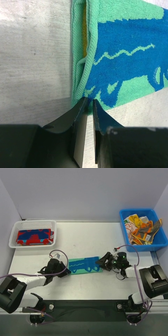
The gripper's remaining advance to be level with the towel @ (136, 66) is 2.3in.
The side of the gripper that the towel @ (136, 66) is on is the right.
